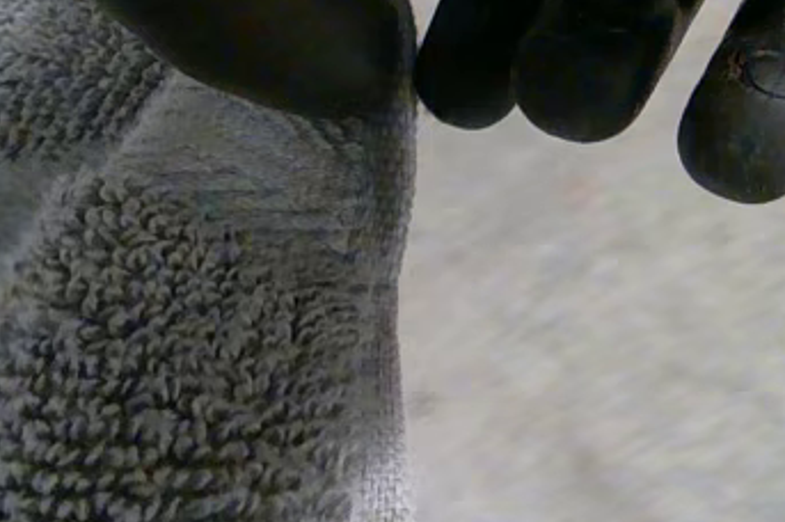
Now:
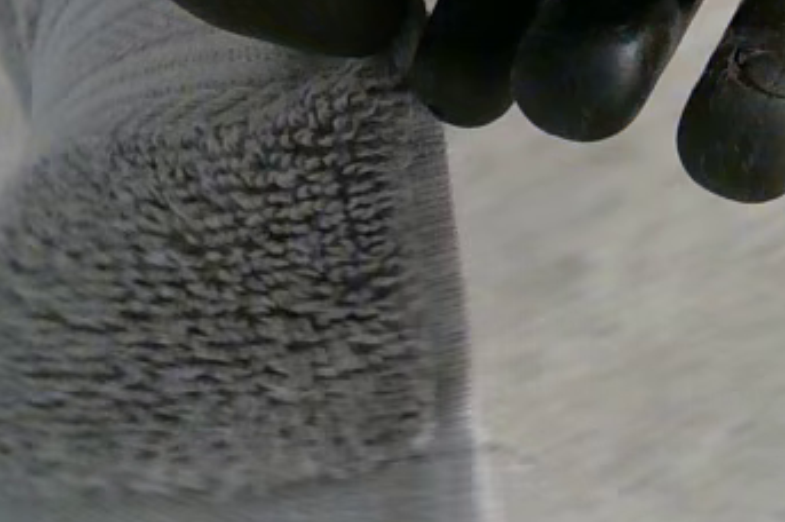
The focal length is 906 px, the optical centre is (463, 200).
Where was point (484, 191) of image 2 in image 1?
[660, 92]
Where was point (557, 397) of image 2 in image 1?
[751, 255]
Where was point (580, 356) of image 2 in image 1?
[766, 218]
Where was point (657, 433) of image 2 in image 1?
out of view
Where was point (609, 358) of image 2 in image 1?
out of view
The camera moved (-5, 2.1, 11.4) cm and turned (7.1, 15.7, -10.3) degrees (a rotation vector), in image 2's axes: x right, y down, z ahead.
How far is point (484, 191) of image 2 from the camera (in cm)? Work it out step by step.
Match in image 1: (660, 92)
Lens distortion: small
Corrected for the turn = (660, 92) rotated by (-7.1, -15.7, 10.3) degrees = (415, 220)
Shift in x = 415 - 484 = -69 px
Pixels from centre = 415 - 463 = -48 px
Depth = (focal length * move right - pixels from centre * move ahead) / shift = (906 * (-5) - (-48) * 11.4) / (-69) = (-4530 - (-547.2)) / (-69) = -3982.8 / (-69) = 57.7 cm
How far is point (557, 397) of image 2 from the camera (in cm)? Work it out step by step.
Match in image 1: (751, 255)
Lens distortion: small
Corrected for the turn = (751, 255) rotated by (-7.1, -15.7, 10.3) degrees = (473, 392)
Shift in x = 473 - 557 = -84 px
Pixels from centre = 473 - 463 = 10 px
Depth = (focal length * move right - pixels from centre * move ahead) / shift = (906 * (-5) - 10 * 11.4) / (-84) = (-4530 - 114) / (-84) = -4644 / (-84) = 55.3 cm
